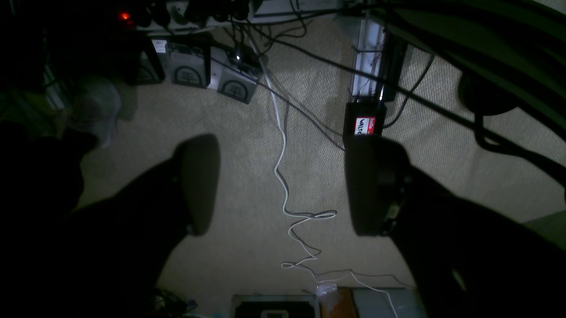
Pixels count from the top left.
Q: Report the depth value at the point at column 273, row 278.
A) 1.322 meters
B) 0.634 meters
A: A) 1.322 meters
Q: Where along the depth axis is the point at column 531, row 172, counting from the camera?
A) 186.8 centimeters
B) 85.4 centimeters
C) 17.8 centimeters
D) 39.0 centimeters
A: B) 85.4 centimeters
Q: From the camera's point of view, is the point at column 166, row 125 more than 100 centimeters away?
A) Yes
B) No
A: B) No
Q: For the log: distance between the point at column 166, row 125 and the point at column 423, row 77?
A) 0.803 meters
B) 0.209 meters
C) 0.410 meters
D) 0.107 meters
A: A) 0.803 meters
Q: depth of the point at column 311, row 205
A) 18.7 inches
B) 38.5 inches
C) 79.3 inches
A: B) 38.5 inches
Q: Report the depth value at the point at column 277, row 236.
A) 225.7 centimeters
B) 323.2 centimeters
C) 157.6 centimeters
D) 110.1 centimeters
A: D) 110.1 centimeters
